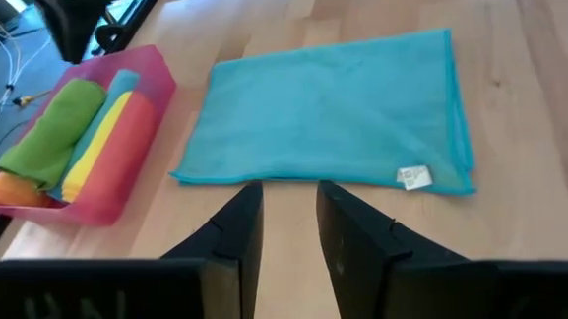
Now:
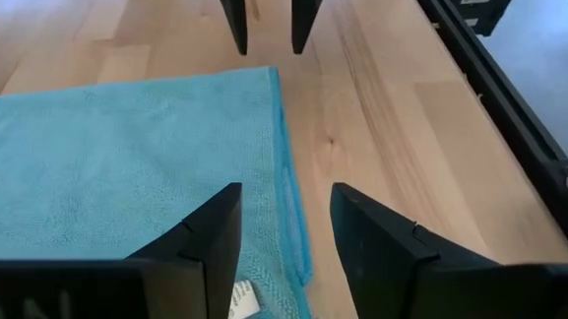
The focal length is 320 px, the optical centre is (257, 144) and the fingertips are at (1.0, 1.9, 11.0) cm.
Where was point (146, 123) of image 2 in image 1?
[344, 72]
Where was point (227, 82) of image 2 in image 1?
[405, 42]
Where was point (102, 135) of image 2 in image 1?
[314, 80]
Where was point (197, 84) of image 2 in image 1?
[380, 44]
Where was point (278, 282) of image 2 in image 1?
[446, 168]
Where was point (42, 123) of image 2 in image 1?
[273, 74]
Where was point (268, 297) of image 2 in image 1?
[438, 176]
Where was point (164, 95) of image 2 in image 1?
[355, 53]
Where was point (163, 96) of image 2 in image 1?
[355, 54]
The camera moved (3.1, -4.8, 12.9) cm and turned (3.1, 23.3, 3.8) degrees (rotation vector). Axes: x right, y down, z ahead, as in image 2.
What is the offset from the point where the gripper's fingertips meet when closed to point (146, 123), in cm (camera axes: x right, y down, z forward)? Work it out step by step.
Match in image 1: (344, 72)
Lens distortion: small
Without the rotation = (344, 72) rotated by (-3.1, -23.3, -3.8) degrees = (207, 90)
Parallax in x = 207 - 146 = 61 px
Pixels from centre = 207 - 257 = -50 px
Depth = (focal length · move right - pixels from centre · move ahead) / parallax = (320 · 3.1 - (-50) · 12.9) / 61 = (992 - (-645)) / 61 = 1637 / 61 = 26.8 cm
Right of the camera = (x - centre x) · depth / focal length = (146 - 257) · 26.8 / 320 = -9.3 cm
Down from the camera = (y - centre y) · depth / focal length = (123 - 144) · 26.8 / 320 = -1.8 cm
Offset = (right, down, depth) - fingertips = (-9.3, -1.8, 26.8) - (1.0, 1.9, 11.0) = (-10.3, -3.7, 15.8) cm
Would the fingertips close on that exact spot? no
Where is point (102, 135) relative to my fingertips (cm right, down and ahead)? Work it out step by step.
Match in image 1: (314, 80)
Lens distortion: small
Without the rotation = (314, 80) rotated by (-3.1, -23.3, -3.8) degrees = (178, 98)
Parallax in x = 178 - 102 = 76 px
Pixels from centre = 178 - 257 = -79 px
Depth = (focal length · move right - pixels from centre · move ahead) / parallax = (320 · 3.1 - (-79) · 12.9) / 76 = (992 - (-1019.1)) / 76 = 2011.1 / 76 = 26.5 cm
Right of the camera = (x - centre x) · depth / focal length = (102 - 257) · 26.5 / 320 = -12.8 cm
Down from the camera = (y - centre y) · depth / focal length = (135 - 144) · 26.5 / 320 = -0.7 cm
Offset = (right, down, depth) - fingertips = (-12.8, -0.7, 26.5) - (1.0, 1.9, 11.0) = (-13.8, -2.6, 15.5) cm
Would the fingertips close on that exact spot? no
